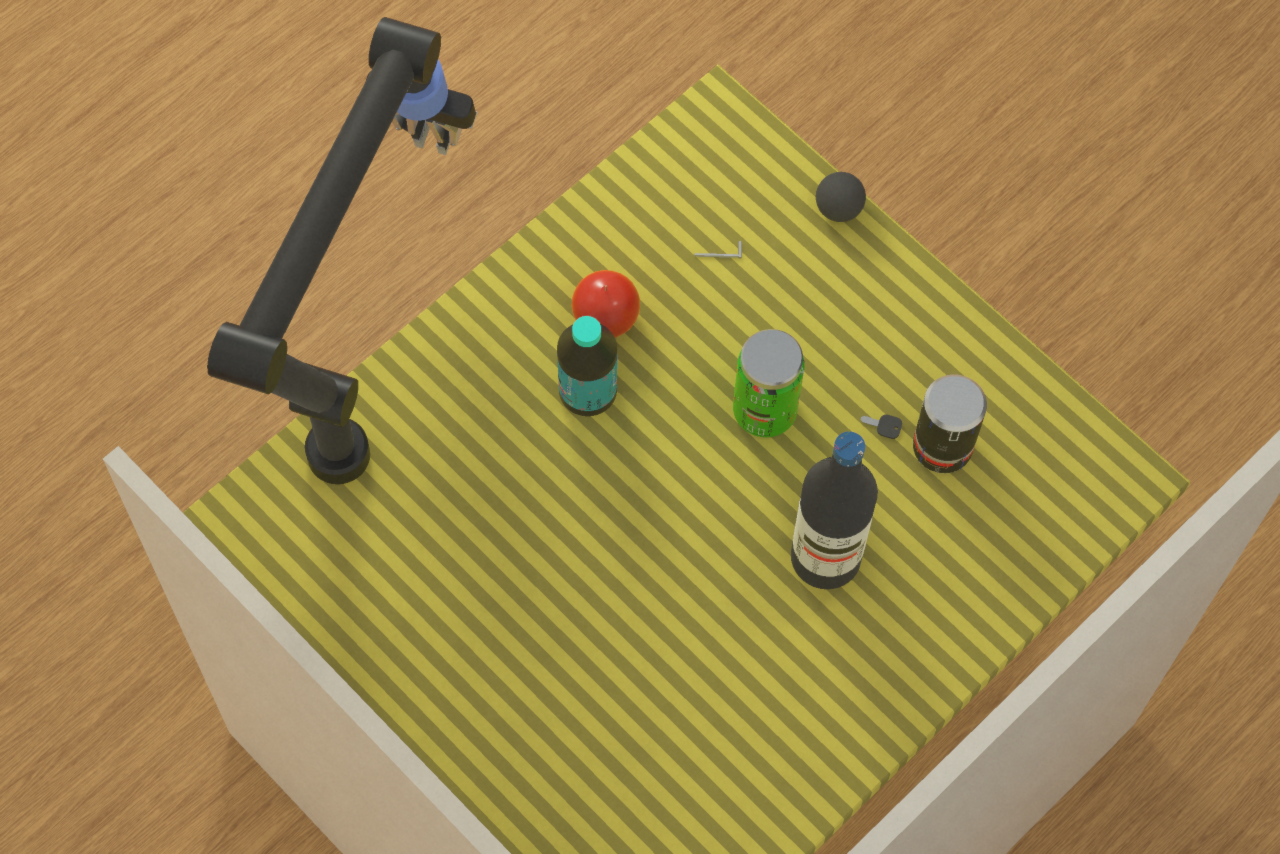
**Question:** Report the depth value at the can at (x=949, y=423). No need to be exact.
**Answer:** approx. 271 centimeters

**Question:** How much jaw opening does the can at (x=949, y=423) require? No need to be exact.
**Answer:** approx. 6 centimeters

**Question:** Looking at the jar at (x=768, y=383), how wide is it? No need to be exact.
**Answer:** approx. 7 centimeters

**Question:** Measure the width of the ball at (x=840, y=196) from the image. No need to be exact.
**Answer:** approx. 5 centimeters

